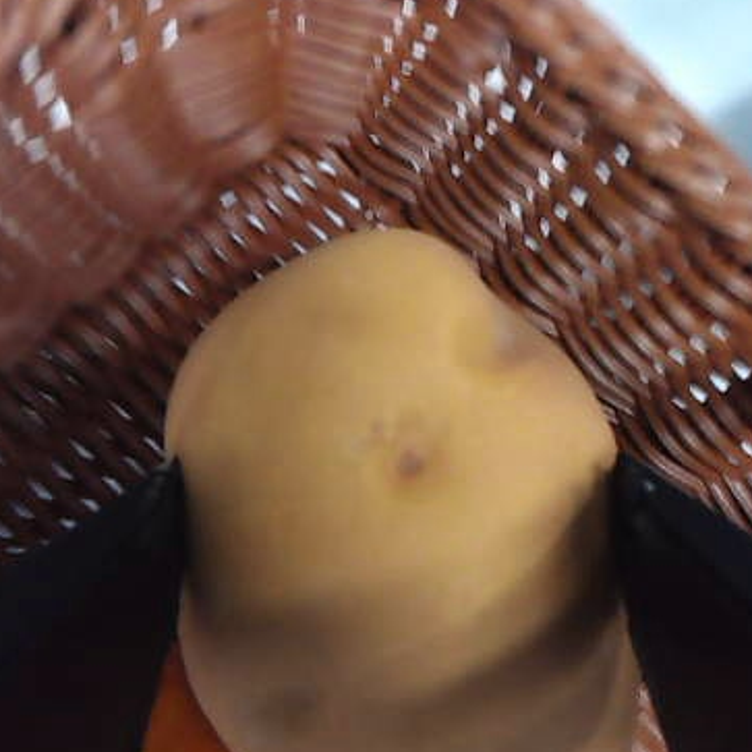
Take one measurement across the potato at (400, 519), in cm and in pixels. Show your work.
Actual size ≈ 5.3 cm
Endpoints: (190, 534), (603, 505)
Size in pixels = √((603 - 190)² + (534 - 505)²) = 414 px
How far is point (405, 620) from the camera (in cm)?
10.6
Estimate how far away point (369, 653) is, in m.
0.11
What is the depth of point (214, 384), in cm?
12.2
